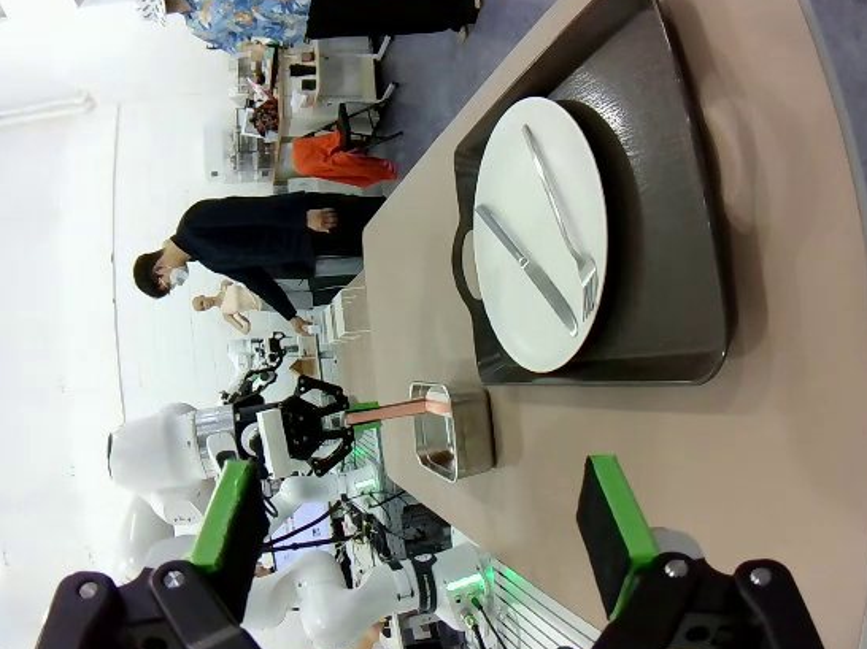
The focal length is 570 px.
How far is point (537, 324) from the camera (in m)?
0.55
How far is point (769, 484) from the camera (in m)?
0.31
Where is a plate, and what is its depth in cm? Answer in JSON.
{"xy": [527, 326], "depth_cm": 56.4}
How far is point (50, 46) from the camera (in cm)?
337.8
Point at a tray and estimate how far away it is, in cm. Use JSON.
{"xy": [612, 72], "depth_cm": 41.9}
